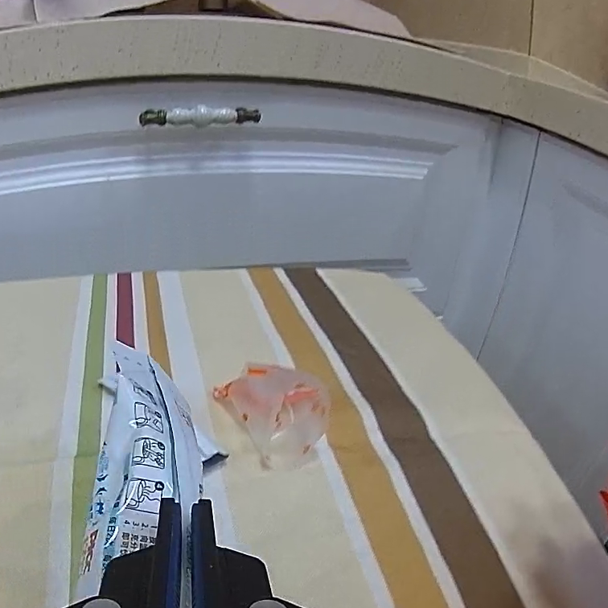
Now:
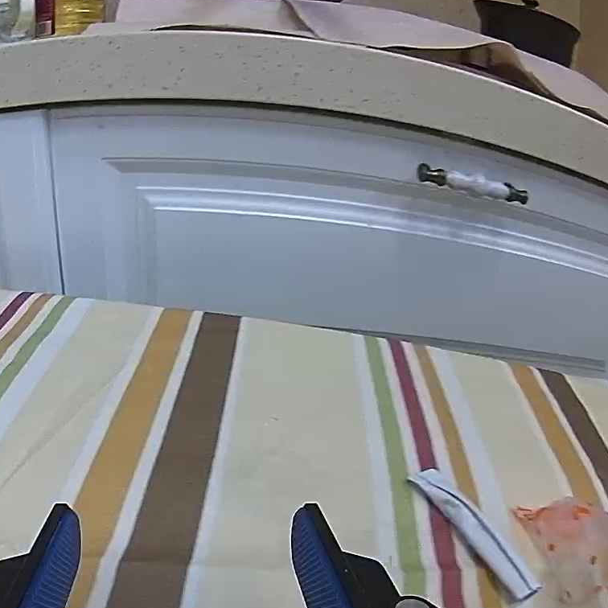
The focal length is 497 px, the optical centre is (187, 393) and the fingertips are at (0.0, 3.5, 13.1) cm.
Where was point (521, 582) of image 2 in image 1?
[194, 450]
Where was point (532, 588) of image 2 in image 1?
[209, 454]
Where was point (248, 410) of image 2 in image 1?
out of view
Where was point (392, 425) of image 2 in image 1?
[98, 341]
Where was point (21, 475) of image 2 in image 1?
out of view
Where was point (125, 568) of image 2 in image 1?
out of view
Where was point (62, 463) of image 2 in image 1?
out of view
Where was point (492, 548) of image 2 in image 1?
[159, 423]
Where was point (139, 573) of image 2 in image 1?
out of view
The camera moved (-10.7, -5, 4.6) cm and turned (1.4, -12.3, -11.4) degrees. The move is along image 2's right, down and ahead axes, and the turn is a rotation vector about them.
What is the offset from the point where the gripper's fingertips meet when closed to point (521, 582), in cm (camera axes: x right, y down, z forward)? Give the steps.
In image 1: (194, 450)
Lens distortion: too large to triangulate
Estimated depth: about 18.0 cm
Right of the camera: about 15.5 cm
Down from the camera: about 8.8 cm
Offset = (right, down, depth) - fingertips = (15.5, 8.8, 18.0) - (0.0, 3.5, 13.1) = (15.5, 5.3, 4.9) cm
Between the fingers? no
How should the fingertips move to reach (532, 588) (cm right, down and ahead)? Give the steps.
In image 1: (209, 454)
Lens distortion: too large to triangulate
Estimated depth: about 17.6 cm
Right of the camera: about 16.0 cm
Down from the camera: about 9.0 cm
Offset = (right, down, depth) - fingertips = (16.0, 9.0, 17.6) - (0.0, 3.5, 13.1) = (16.0, 5.5, 4.5) cm
Between the fingers? no
